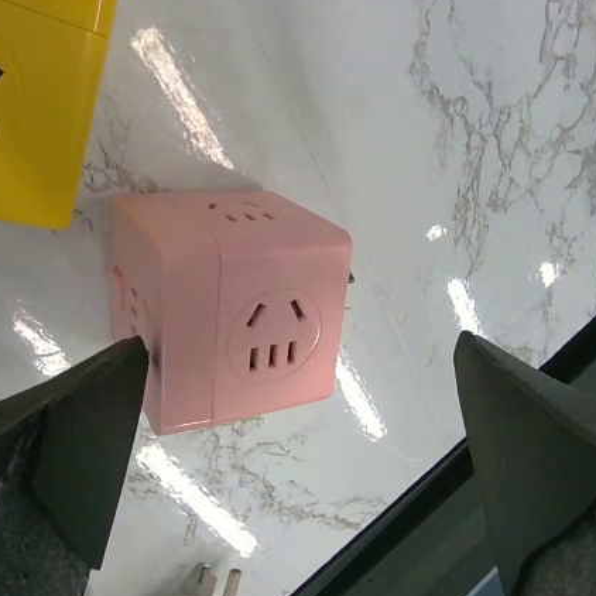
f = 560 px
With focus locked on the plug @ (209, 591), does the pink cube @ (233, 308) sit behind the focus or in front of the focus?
in front of the focus
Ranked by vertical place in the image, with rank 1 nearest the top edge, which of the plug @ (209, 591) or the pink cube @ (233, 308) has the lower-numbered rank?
the pink cube
